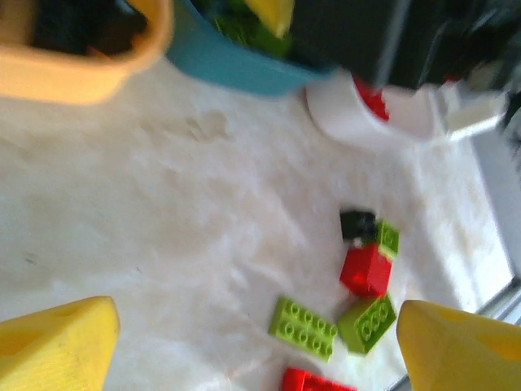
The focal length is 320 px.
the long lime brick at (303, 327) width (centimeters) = 2.8
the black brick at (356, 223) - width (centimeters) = 3.8
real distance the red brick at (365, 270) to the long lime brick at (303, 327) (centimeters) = 8.3
